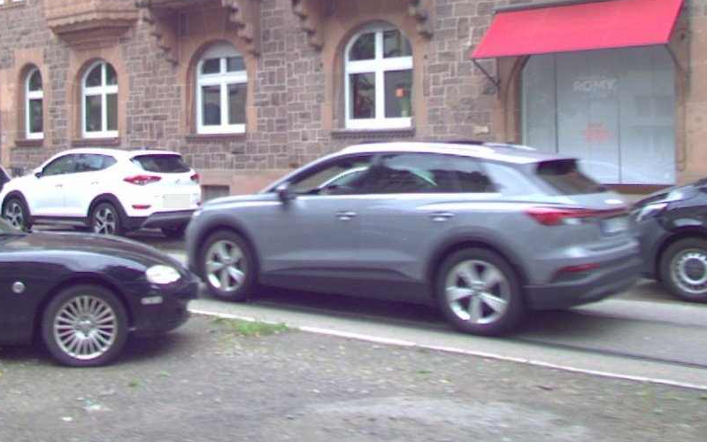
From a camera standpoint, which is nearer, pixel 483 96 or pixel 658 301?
pixel 658 301

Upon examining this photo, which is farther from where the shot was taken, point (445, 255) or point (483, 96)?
point (483, 96)

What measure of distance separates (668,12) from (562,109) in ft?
8.99

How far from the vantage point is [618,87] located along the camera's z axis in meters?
15.2

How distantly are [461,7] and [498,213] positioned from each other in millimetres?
9079

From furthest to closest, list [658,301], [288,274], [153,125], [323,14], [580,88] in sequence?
[153,125] → [323,14] → [580,88] → [288,274] → [658,301]

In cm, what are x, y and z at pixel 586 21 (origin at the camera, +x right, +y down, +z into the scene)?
(352, -300, 1409)

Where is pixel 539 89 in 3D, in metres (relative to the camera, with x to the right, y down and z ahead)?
(3.17, -2.24, 15.92)

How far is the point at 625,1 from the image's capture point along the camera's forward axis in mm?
14122

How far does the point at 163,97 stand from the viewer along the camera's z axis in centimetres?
1973

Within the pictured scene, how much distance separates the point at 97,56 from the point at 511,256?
52.2 feet

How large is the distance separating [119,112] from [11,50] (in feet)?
15.0

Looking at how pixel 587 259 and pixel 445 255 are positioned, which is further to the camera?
pixel 445 255

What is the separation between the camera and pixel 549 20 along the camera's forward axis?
14.4 meters

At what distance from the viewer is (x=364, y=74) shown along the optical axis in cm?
1983

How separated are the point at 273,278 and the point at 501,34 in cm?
750

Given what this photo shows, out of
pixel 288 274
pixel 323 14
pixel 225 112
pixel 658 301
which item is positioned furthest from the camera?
pixel 225 112

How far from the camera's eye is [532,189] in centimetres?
757

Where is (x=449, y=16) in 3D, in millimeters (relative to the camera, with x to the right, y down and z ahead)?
(1668, -3525, 15861)

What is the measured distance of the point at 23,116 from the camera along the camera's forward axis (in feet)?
75.1

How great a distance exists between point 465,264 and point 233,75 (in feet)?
40.4

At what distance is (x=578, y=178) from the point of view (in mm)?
7331

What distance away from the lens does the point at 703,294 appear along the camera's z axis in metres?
6.98
